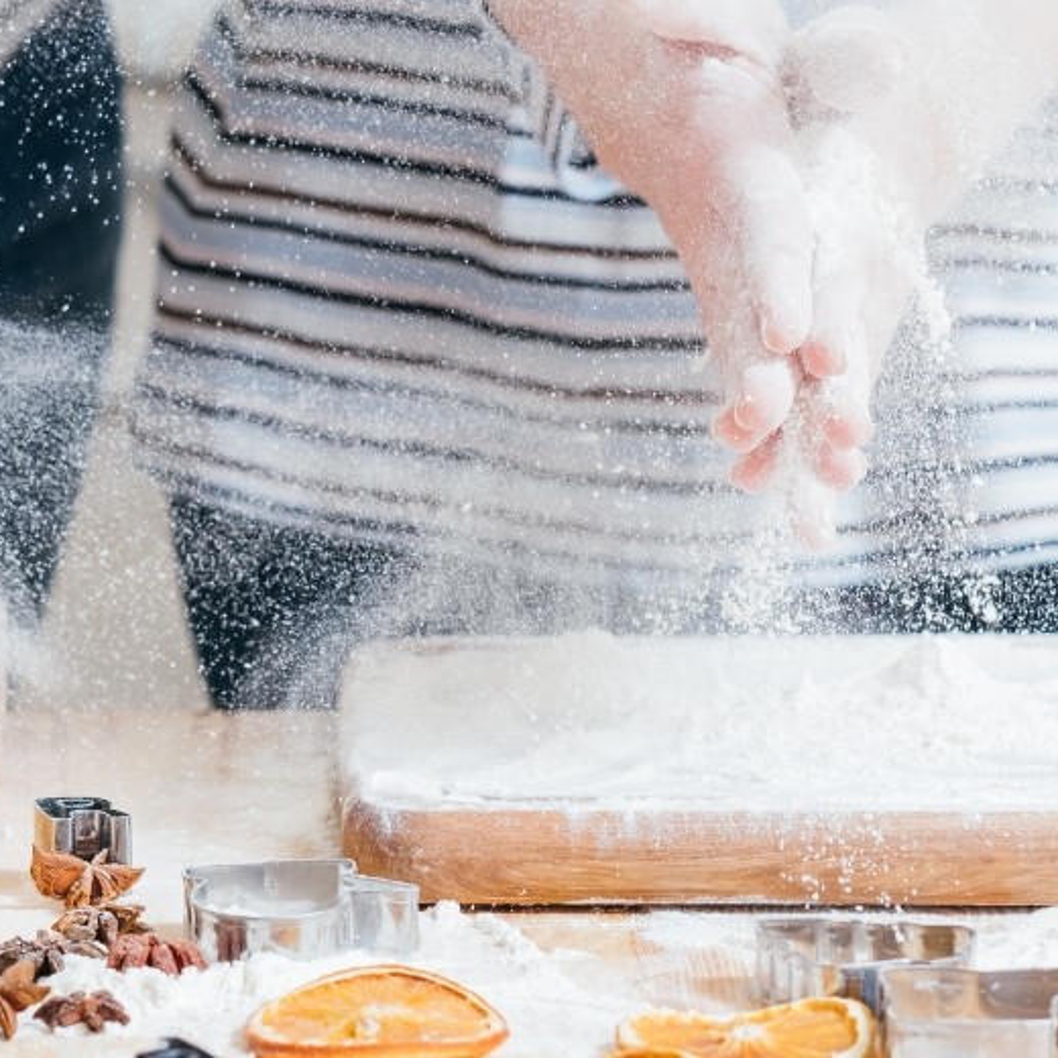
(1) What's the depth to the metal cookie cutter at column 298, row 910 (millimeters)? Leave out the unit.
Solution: 976
